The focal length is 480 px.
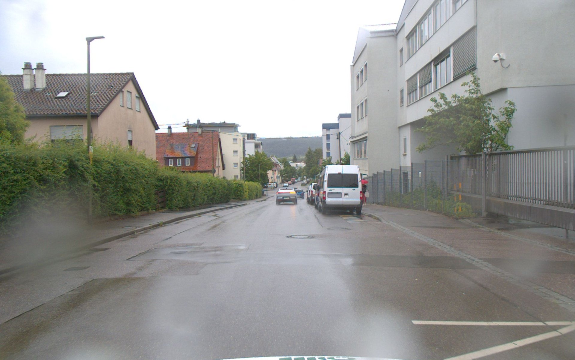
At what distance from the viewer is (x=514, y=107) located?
2027 centimetres

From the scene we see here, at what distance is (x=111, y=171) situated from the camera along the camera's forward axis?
59.6 ft

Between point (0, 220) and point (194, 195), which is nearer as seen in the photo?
point (0, 220)

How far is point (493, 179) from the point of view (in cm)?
1730

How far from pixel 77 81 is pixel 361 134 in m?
28.0

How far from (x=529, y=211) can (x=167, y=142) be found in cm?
6087

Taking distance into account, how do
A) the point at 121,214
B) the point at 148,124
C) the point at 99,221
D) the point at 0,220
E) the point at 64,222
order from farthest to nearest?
the point at 148,124 → the point at 121,214 → the point at 99,221 → the point at 64,222 → the point at 0,220

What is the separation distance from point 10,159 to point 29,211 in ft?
5.40

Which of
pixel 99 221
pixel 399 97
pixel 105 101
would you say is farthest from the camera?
pixel 399 97

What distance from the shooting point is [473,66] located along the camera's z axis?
23.9 meters

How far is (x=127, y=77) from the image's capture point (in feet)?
109

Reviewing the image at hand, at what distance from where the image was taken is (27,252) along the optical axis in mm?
10954

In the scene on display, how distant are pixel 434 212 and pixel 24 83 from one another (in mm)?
28129

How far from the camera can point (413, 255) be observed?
31.7 feet

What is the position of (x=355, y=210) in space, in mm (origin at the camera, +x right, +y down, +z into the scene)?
(3123, 1570, 23947)

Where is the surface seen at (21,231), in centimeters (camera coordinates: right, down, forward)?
(-718, 137, 1282)

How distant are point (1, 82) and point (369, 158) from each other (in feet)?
115

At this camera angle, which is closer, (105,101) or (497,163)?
(497,163)

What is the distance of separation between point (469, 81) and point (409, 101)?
1525 centimetres

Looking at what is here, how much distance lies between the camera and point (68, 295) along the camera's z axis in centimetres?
697

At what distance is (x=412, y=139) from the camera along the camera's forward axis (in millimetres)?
39938

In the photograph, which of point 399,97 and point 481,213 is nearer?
point 481,213

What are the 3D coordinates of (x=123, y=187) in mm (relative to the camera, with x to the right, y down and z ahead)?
(-6910, 417, 19812)
